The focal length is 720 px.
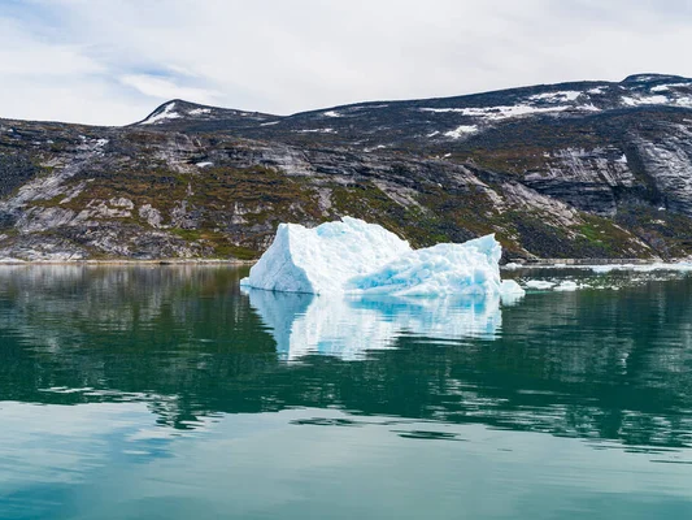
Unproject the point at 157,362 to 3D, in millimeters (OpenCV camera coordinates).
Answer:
(-7954, 4307, 30288)

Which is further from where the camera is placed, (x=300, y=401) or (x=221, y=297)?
(x=221, y=297)

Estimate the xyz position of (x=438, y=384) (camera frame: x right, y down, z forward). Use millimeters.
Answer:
(3307, 4450, 25716)

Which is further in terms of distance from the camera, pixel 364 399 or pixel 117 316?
pixel 117 316

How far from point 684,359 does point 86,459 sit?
26.0 meters

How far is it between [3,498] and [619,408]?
56.5 feet

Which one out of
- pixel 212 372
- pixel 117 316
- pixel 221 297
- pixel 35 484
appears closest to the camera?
pixel 35 484

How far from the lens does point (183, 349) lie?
3407 cm

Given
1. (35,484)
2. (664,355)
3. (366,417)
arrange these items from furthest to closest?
1. (664,355)
2. (366,417)
3. (35,484)

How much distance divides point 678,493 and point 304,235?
203 ft

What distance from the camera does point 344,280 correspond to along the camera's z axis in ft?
241

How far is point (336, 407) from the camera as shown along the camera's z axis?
22.3 metres

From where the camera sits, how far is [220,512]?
1371 cm

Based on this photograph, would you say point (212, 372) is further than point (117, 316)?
No

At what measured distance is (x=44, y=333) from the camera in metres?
39.0

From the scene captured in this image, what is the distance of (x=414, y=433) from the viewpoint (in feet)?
63.1

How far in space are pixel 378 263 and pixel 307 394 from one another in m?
52.3

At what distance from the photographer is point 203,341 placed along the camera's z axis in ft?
121

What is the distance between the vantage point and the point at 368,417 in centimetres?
2097

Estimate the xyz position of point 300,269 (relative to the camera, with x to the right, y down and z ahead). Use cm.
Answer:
(-461, 99, 7263)

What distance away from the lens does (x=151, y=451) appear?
57.3ft

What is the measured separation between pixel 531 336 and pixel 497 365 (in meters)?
10.7

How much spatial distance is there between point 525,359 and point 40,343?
76.0 ft
